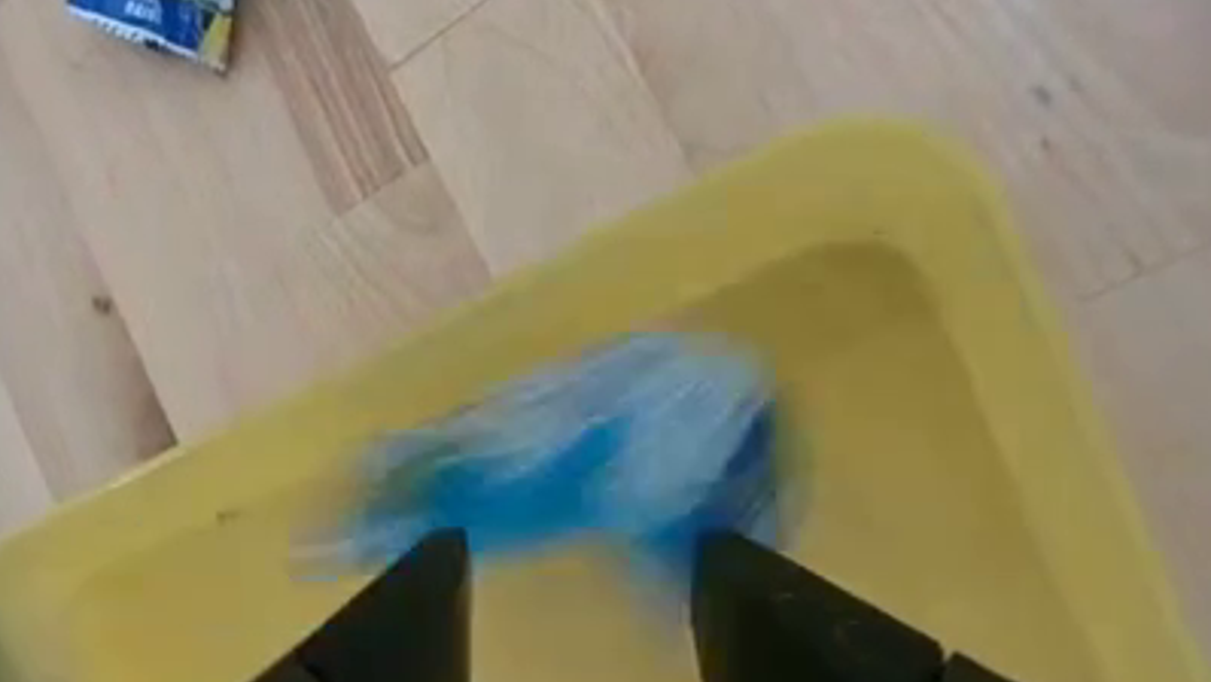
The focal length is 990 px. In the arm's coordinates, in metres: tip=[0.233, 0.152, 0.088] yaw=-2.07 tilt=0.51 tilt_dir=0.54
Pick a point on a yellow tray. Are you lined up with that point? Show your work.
Yellow tray: at (1033, 503)
Going straight down, the gripper lands at: (749, 449)
Gap right in the image ≈ 0.049 m
Gap up in the image ≈ -0.006 m
Image right, in the arm's axes = (cos(yaw), sin(yaw)) = (cos(-2.07), sin(-2.07)) = (-0.479, -0.878)
Image up, in the arm's axes = (-sin(yaw), cos(yaw)) = (0.878, -0.479)
Move = gap right × image right + gap up × image up = 0.049 × (-0.479, -0.878) + (-0.006) × (0.878, -0.479) = (-0.029, -0.040) m
New position = tip + move = (0.233, 0.152) + (-0.029, -0.040) = (0.204, 0.112) m
Length of the move = √((-0.029)² + (-0.040)²) = 0.049 m
Lined up (within 0.02 m)? 0.049 ≥ 0.02, so no
